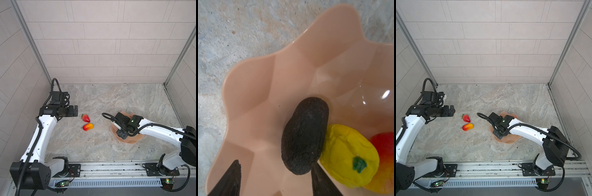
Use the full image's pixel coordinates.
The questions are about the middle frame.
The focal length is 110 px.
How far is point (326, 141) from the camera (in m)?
0.13
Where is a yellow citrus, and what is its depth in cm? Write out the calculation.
Position in the image: (349, 156)
Endpoints: (333, 178), (361, 134)
Size in pixels = √((361 - 333)² + (178 - 134)²) = 52 px
Actual size ≈ 5.5 cm
Depth = focal length × actual size / size in pixels = 110 × 5.5 / 52 = 11.6 cm
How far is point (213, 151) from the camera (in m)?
0.16
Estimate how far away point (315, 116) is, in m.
0.12
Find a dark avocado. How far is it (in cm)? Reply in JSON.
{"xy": [305, 135], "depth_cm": 12.2}
